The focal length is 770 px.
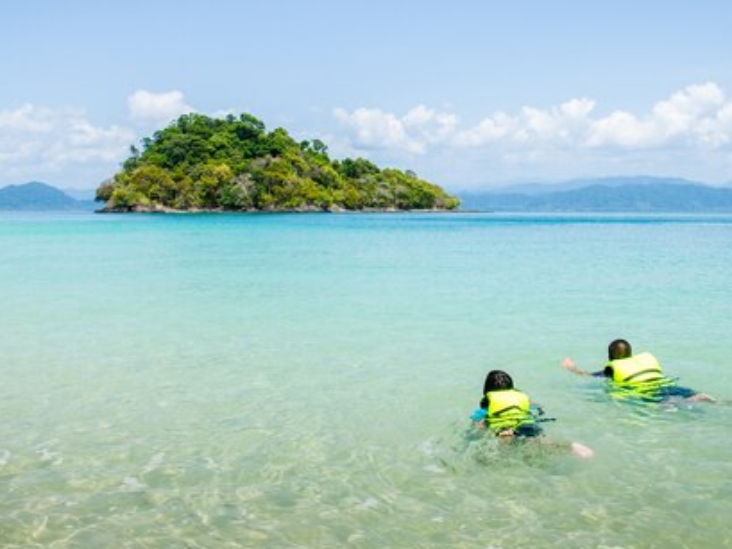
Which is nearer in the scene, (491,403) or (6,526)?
(6,526)

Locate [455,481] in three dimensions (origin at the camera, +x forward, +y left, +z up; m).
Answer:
(8.35, -0.99, -2.28)

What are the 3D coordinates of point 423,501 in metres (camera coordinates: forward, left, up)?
(7.85, -0.60, -2.34)

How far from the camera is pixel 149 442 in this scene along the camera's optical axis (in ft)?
33.5

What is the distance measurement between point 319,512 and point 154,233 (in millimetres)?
76503

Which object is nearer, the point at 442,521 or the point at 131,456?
the point at 442,521

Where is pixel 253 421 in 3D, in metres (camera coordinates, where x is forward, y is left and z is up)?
(11.19, 1.59, -2.11)

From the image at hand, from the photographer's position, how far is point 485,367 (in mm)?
14617

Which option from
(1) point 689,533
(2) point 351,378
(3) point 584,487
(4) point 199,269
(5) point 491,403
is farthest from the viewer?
(4) point 199,269

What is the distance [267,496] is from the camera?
8176 millimetres

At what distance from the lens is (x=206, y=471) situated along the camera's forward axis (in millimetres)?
9013

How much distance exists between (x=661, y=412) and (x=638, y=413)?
0.37 metres

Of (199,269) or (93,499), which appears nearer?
(93,499)

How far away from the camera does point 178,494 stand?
8290 millimetres

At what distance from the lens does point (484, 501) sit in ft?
25.3

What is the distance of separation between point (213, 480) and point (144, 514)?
41.7 inches

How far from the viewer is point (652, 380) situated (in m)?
11.4

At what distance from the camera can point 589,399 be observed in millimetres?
11734

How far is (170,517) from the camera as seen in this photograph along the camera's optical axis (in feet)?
25.1

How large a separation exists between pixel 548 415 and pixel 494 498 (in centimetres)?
352

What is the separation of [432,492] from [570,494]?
4.74 feet

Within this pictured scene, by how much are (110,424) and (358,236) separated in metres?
63.3

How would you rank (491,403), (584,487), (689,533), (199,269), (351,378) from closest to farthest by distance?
(689,533) → (584,487) → (491,403) → (351,378) → (199,269)
